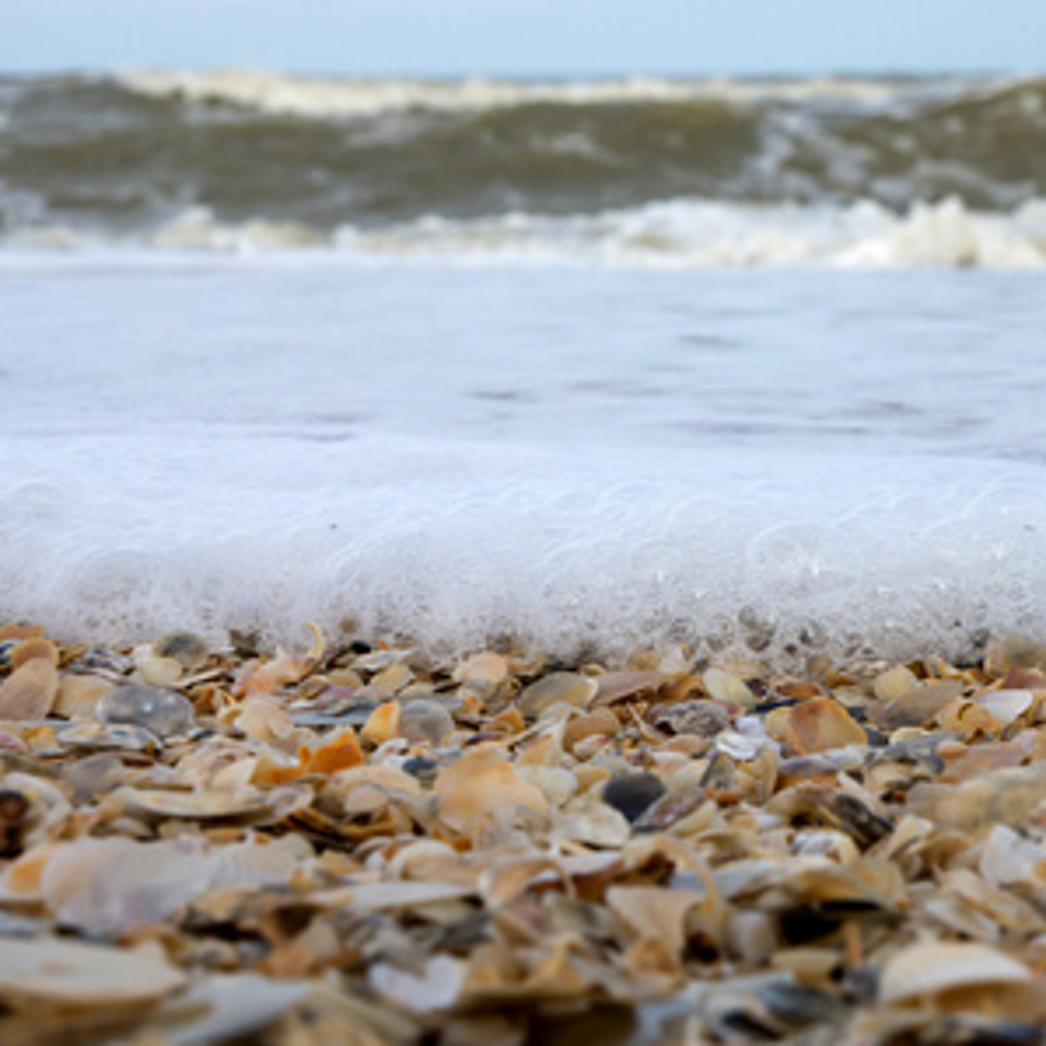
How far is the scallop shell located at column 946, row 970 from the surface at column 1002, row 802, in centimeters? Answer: 12.1
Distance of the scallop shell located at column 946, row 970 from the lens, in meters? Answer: 0.509
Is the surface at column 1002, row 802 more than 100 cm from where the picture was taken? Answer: no
